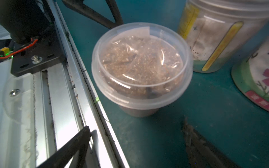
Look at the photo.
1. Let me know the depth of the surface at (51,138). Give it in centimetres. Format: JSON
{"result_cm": 10.1}
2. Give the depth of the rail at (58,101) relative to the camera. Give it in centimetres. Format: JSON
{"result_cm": 12.4}
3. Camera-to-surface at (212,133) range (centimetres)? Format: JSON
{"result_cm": 10.1}
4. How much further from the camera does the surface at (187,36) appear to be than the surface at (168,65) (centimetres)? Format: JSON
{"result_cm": 4.3}
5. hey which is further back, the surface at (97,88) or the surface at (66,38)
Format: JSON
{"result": "surface at (66,38)"}
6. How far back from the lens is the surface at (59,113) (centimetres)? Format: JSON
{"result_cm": 11.5}
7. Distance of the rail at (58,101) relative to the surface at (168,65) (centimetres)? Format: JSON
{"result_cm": 14.1}
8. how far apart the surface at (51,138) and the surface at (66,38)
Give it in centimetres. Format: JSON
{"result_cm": 17.6}
